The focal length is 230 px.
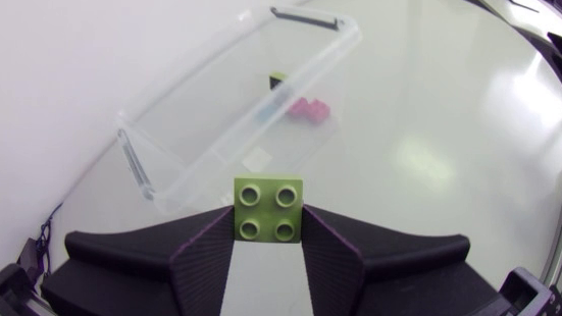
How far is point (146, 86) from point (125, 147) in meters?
0.371

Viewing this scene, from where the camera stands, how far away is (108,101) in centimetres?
45.0

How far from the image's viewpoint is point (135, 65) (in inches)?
17.71

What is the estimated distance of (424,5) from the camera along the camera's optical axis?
0.516m

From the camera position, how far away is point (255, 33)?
0.323 metres

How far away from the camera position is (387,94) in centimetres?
37.5

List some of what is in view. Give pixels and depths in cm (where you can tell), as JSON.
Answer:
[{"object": "clear container", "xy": [210, 164]}, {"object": "lime-green duplo brick", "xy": [268, 209], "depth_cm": 10.1}]

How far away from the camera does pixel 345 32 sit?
0.213m

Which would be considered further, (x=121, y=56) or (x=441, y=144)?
(x=121, y=56)

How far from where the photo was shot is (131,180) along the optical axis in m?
0.422

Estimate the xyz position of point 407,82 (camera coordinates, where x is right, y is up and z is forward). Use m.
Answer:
(0.245, 0.142, 0.380)

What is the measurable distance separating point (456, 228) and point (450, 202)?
0.130 ft

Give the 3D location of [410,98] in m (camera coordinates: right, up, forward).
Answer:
(0.234, 0.104, 0.359)

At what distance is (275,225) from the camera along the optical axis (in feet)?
0.330

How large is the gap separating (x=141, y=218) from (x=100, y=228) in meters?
0.143

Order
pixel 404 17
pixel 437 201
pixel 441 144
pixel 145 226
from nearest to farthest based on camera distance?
1. pixel 437 201
2. pixel 441 144
3. pixel 145 226
4. pixel 404 17

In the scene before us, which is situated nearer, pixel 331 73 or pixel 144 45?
pixel 331 73

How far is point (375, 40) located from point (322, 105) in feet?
1.001
